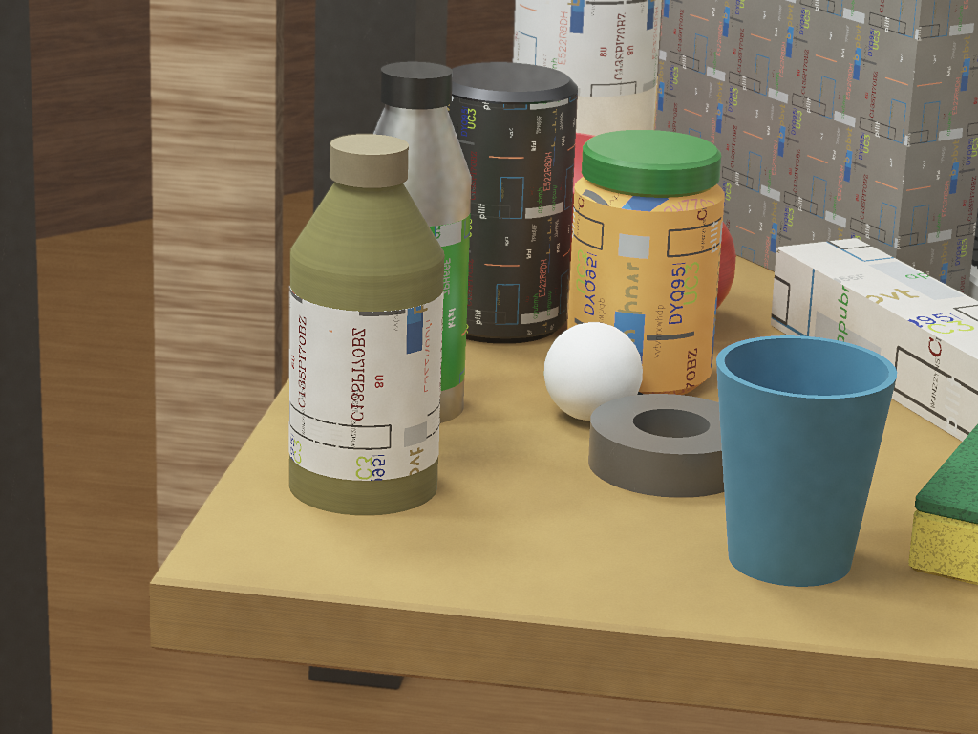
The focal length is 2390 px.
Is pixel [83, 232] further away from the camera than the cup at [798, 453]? yes
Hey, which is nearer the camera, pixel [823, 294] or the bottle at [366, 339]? the bottle at [366, 339]
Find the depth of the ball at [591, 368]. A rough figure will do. It's 1016 mm away.
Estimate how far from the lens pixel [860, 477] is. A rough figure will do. Pixel [860, 477] sits about 879 mm away.
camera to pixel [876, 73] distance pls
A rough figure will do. 1156 mm, roughly.
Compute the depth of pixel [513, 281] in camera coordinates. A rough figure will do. Close to 1116 mm.
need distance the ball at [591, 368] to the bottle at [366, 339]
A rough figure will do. Approximately 138 mm.
